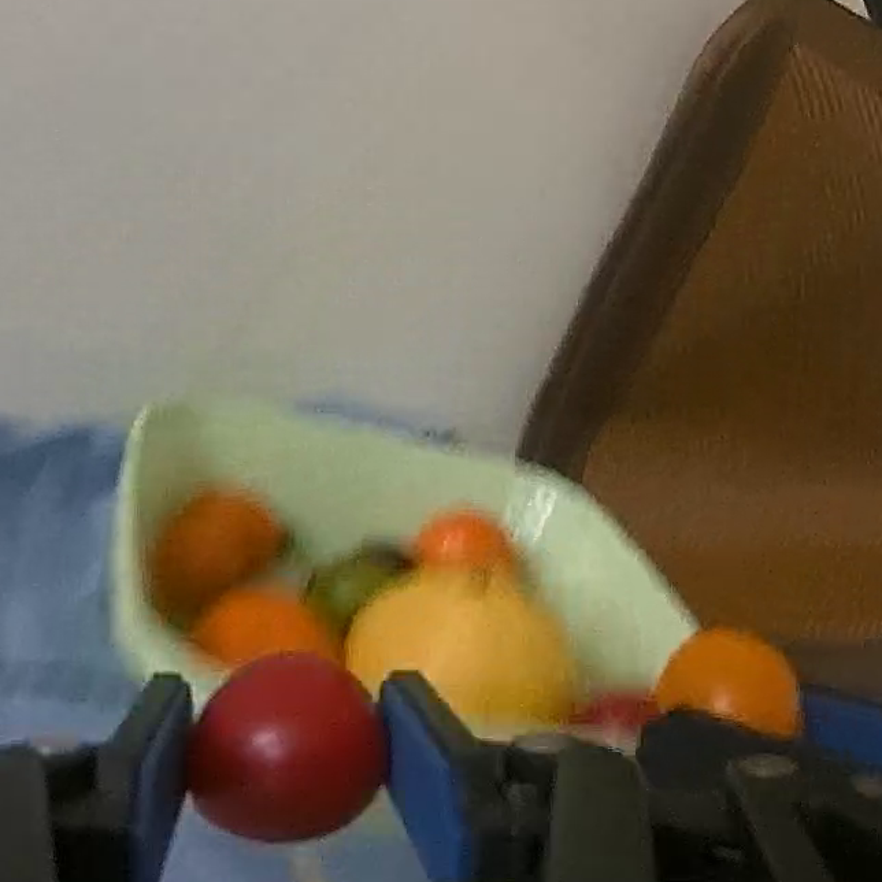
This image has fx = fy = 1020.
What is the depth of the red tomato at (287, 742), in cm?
15.1
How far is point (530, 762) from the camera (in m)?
0.109
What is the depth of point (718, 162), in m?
0.370
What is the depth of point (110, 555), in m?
0.339
